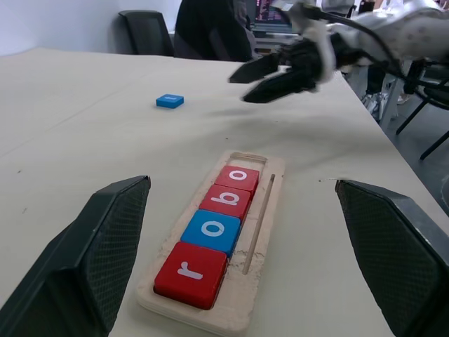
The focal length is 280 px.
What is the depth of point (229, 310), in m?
0.122
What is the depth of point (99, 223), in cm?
6.3
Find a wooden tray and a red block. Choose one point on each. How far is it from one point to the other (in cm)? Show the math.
Wooden tray: pixel (228, 319), depth ≈ 11.8 cm
Red block: pixel (189, 277), depth ≈ 12.8 cm
Difference in the image plane ≈ 2.3 cm
Depth difference = 12.8 - 11.8 = 1.0 cm
Straight-line distance = √(difference in the image plane² + depth difference²) = √(2.3² + 1.0²) = 2.5 cm
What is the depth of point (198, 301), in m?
0.120
